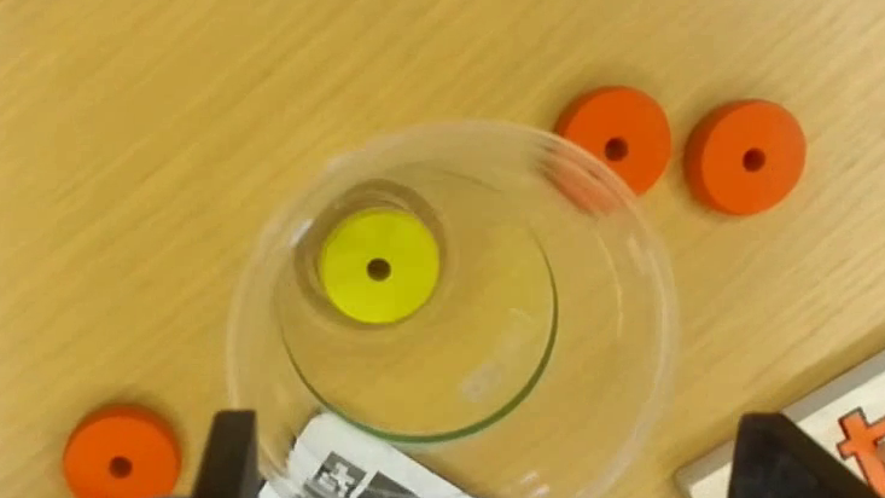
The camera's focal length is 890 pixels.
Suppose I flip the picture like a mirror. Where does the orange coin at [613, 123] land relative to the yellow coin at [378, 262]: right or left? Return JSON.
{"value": "left"}
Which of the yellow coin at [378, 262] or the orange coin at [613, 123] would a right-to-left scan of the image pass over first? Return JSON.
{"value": "the orange coin"}
